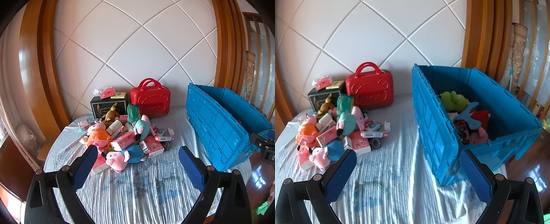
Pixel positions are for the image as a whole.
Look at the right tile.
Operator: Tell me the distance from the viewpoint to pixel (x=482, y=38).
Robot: Around 0.724 m.
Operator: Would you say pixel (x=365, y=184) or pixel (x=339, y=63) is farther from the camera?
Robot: Looks like pixel (x=339, y=63).
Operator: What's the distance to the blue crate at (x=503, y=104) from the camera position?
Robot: It's about 0.484 m away.
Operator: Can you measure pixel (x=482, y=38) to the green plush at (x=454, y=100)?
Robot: They're about 0.570 m apart.
